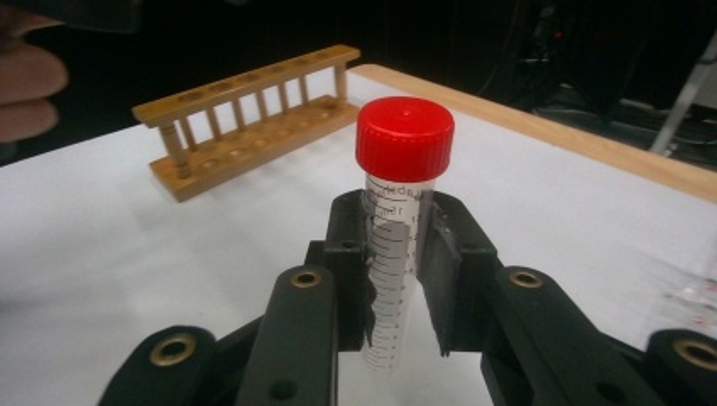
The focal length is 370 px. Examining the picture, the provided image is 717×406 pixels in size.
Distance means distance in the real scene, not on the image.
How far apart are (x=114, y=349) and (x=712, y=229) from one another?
447 mm

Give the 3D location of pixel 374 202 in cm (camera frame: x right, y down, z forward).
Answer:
(0.3, 0.0, 7.5)

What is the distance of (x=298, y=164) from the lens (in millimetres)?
388

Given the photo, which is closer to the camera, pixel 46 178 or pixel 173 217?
pixel 173 217

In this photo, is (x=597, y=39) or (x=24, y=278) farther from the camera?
(x=597, y=39)

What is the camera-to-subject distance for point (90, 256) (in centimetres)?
29.3

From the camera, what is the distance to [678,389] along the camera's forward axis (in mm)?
51

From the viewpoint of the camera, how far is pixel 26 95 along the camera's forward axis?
156 mm

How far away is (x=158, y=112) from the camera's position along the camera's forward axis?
1.003 ft

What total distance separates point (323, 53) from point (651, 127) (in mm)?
1863

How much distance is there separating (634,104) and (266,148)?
2084 mm

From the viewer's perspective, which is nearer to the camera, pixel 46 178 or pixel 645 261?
pixel 645 261

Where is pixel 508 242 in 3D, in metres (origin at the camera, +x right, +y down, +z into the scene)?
(0.118, 0.032, 0.289)

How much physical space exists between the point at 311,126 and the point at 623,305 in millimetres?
334

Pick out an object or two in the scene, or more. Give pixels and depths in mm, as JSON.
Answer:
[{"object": "graduated tube", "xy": [398, 246], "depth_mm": 81}]

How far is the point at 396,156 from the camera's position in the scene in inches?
2.52

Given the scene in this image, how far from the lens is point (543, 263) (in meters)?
0.272

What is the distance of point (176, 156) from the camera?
1.109ft
